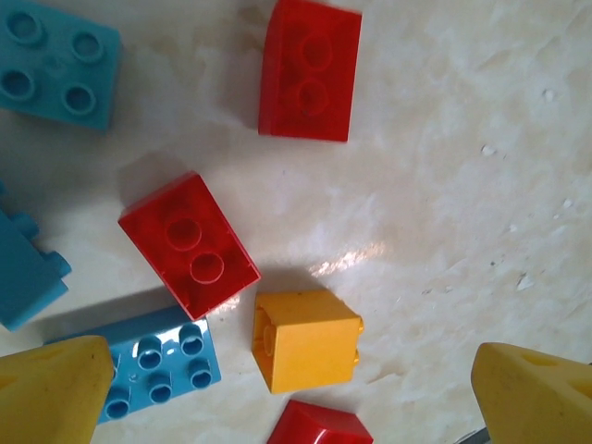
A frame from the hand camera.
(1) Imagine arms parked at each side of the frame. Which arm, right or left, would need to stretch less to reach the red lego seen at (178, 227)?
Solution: Left
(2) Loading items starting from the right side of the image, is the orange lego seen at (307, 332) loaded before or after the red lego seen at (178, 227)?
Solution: Before
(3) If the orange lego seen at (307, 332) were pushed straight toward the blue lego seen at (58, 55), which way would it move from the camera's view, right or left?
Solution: Left
